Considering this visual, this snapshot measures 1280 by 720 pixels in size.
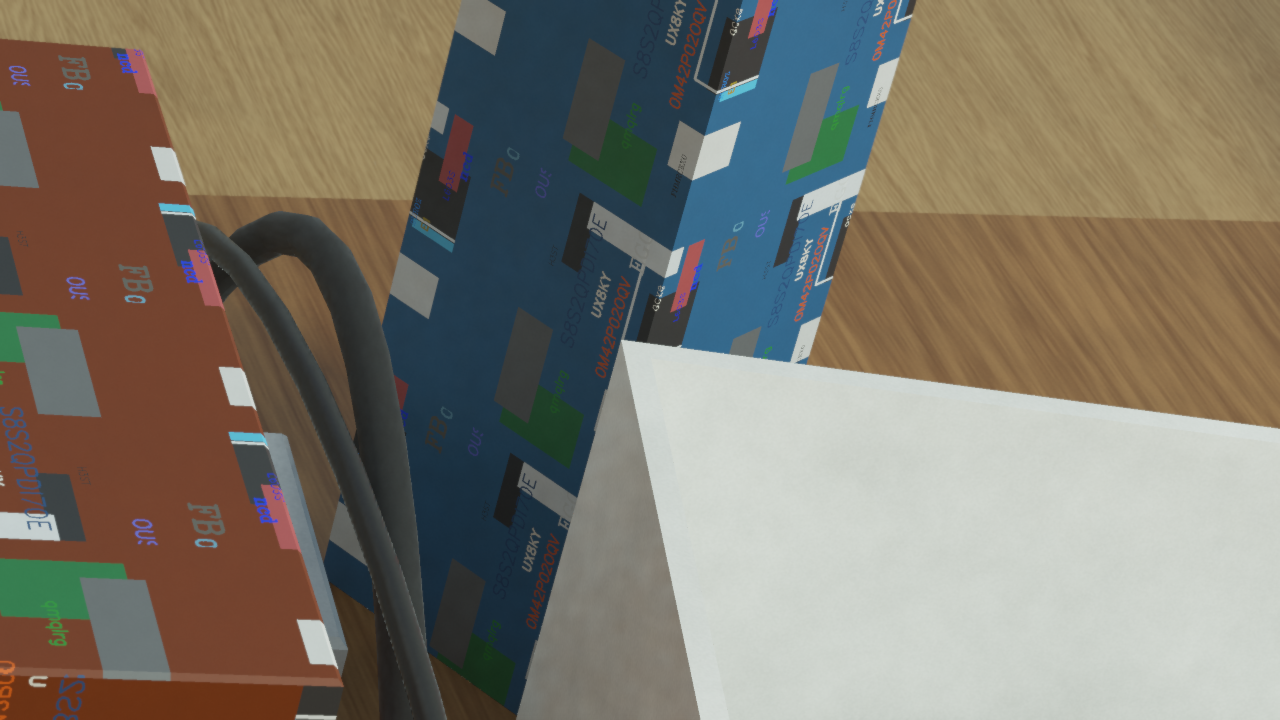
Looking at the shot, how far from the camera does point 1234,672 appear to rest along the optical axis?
1115mm

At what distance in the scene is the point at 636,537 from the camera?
1011mm

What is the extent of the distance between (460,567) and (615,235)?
10.5 centimetres

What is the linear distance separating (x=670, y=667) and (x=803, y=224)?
0.538 ft

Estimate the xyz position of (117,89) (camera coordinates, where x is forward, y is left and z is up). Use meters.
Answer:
(0.767, 0.084, 0.043)

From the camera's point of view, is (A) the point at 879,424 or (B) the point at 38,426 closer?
(B) the point at 38,426

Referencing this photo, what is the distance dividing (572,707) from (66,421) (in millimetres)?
378

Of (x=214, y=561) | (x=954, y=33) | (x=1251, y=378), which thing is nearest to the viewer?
(x=214, y=561)

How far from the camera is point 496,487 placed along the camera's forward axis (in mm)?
1111

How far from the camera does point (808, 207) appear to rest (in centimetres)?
109.6

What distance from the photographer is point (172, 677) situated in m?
0.64

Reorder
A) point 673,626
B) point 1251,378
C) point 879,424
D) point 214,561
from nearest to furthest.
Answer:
point 214,561 < point 673,626 < point 879,424 < point 1251,378

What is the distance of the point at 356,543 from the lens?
1.15 metres

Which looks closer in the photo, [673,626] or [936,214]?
[673,626]

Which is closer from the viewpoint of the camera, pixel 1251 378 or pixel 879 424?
pixel 879 424

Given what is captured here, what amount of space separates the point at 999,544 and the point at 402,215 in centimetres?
28.1

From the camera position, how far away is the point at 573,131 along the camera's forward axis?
1.06 m

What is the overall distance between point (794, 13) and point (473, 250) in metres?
0.10

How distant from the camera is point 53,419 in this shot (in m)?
0.68

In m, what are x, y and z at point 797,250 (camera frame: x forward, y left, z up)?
(1.103, -0.036, 0.025)

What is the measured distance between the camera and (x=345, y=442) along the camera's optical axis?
0.88 metres

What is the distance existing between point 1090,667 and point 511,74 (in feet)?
0.64

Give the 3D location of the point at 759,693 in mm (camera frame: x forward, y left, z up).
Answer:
(1102, -28, -77)
